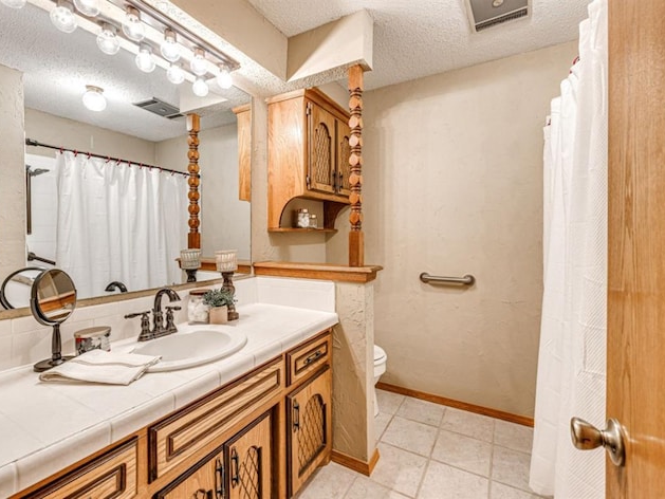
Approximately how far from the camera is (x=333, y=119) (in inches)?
90.4

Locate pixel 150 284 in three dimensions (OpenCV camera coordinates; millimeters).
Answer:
(-816, 159, 1409)

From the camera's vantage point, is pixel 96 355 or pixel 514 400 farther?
pixel 514 400

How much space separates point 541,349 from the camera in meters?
1.38

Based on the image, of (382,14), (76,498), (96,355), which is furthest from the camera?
(382,14)

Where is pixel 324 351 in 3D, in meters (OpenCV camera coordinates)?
(-0.04, 0.51, 1.58)

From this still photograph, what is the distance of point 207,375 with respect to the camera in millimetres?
926

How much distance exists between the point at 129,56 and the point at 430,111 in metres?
1.87

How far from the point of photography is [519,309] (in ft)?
6.76

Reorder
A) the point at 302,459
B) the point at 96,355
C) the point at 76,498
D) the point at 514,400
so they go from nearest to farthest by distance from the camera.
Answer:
the point at 76,498 → the point at 96,355 → the point at 302,459 → the point at 514,400

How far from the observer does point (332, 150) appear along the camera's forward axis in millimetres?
2301

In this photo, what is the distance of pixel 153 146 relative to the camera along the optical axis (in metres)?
1.46

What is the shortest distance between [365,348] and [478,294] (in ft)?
3.41

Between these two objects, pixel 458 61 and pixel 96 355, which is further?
pixel 458 61

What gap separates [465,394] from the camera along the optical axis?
2.23m

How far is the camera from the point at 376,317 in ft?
8.34

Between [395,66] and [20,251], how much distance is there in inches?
88.5

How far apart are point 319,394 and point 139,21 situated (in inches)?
71.3

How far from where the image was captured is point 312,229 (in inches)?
91.7

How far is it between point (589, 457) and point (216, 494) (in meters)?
1.13

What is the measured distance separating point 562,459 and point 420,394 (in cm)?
132

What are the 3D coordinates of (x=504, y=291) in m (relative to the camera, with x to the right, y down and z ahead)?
(1.15, 0.28, 2.10)
